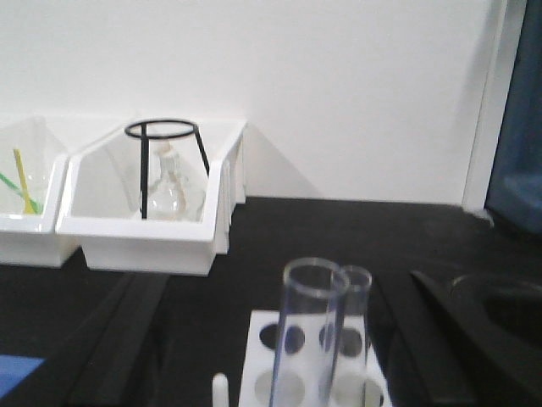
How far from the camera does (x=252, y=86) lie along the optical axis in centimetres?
57.8

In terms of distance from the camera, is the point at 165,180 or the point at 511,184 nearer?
the point at 165,180

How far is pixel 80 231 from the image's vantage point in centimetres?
40.5

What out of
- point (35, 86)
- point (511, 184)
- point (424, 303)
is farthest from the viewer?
point (35, 86)

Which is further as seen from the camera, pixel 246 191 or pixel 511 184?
pixel 246 191

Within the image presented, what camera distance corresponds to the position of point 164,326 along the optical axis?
0.10 meters

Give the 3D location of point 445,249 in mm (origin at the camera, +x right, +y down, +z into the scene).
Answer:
(204, 68, 494)

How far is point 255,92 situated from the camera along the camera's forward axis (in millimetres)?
581

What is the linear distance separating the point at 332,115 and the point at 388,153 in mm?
97

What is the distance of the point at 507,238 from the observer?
518 millimetres

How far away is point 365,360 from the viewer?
8.03 inches

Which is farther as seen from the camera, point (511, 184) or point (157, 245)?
point (511, 184)

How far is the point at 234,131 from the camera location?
53.5 centimetres

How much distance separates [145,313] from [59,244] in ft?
1.33

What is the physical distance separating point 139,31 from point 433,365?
0.58 m

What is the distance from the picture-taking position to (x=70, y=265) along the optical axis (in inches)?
17.87

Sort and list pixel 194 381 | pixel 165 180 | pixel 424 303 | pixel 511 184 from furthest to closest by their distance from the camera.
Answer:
pixel 511 184, pixel 165 180, pixel 194 381, pixel 424 303

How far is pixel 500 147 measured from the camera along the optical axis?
1.837 ft

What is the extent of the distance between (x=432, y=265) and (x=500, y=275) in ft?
0.22

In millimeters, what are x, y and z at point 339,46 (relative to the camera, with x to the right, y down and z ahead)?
(89, -190, 549)

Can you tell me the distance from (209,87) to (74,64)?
0.19 metres

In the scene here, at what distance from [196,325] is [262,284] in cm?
8.2

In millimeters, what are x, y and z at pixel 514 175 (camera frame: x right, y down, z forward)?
(319, -22, 555)
